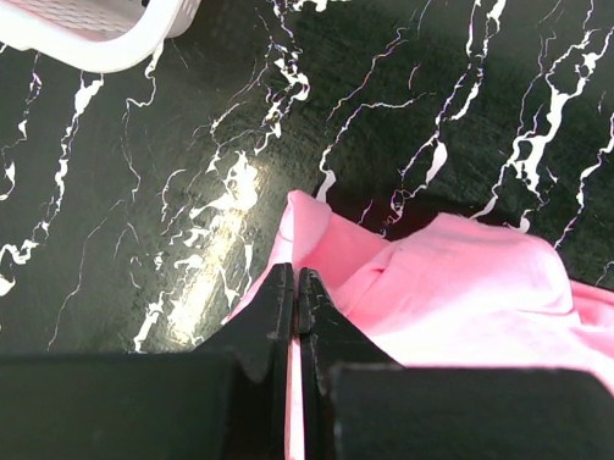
- Guess how far the spot at (374, 238) is from the lens. (in mm) A rough figure will do. Tell me briefly.
- 293 mm.
- Guess how far the spot at (121, 326) is from the lens. (in mm) A rough figure will do. Tell me briefly.
- 345 mm.
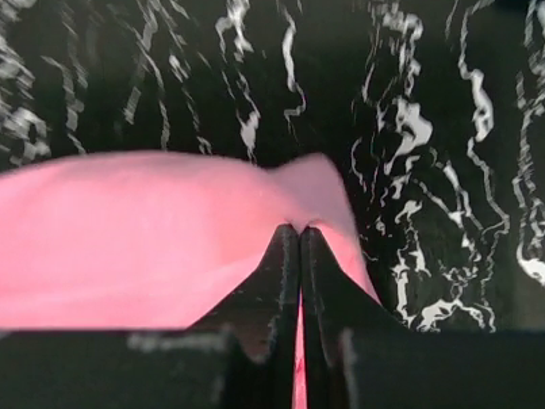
- Guess how far the spot at (48, 276) is from the lens. (in mm) A rough figure will do. Tell me briefly.
- 387 mm.
- Guess how far the spot at (76, 111) is from the lens. (in mm) A rough figure will do. Tell me briefly.
- 439 mm.
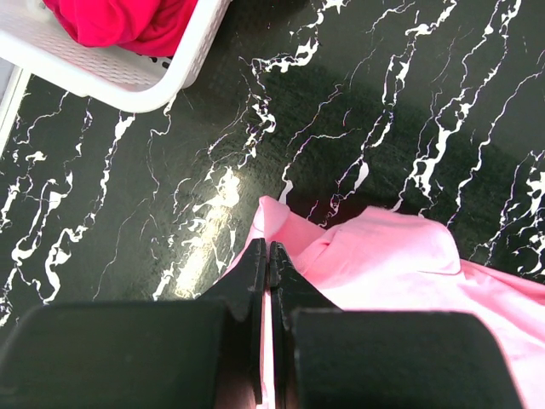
- Guess how far the spot at (486, 41) is from the lens. (in mm) A rough figure will do. Tell me briefly.
- 292 mm.
- Guess how far the spot at (371, 243) is from the lens. (in mm) A rough figure will do. Tell me briefly.
- 262 mm.
